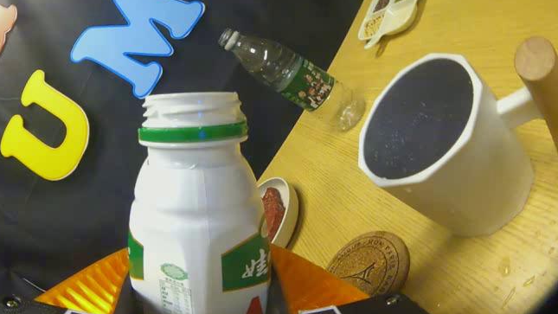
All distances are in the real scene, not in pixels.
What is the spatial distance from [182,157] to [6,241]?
3.369 feet

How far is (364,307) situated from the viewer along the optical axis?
7.8cm

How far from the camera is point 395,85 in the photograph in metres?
0.13

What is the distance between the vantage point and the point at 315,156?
0.41m

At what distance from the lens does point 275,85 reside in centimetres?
33.1

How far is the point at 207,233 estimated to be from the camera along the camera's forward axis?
0.281 feet

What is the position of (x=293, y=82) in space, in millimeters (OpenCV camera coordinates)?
(20, -98, 320)

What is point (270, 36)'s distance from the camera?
72.4 centimetres

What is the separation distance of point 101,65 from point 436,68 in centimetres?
80.3

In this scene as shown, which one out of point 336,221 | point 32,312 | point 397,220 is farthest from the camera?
point 336,221

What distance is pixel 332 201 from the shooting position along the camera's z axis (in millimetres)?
288

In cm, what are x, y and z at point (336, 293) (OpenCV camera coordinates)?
(2.5, 6.0, 9.7)

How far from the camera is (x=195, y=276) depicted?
3.36 inches

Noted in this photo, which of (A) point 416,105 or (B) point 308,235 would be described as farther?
(B) point 308,235

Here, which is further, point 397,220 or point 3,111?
point 3,111

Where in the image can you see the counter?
[475,9]

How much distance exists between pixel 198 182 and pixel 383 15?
504 mm

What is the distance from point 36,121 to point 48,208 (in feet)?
1.02
